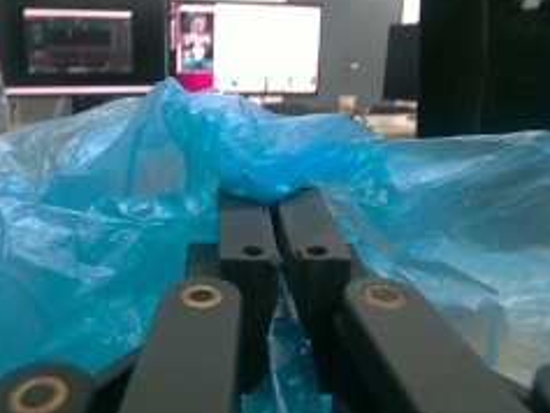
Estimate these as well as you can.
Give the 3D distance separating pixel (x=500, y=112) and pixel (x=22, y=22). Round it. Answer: ~1.5 m
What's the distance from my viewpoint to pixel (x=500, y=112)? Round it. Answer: ~1.5 m
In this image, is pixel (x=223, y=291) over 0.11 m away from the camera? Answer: No
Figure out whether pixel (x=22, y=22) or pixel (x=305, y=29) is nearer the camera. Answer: Pixel (x=22, y=22)
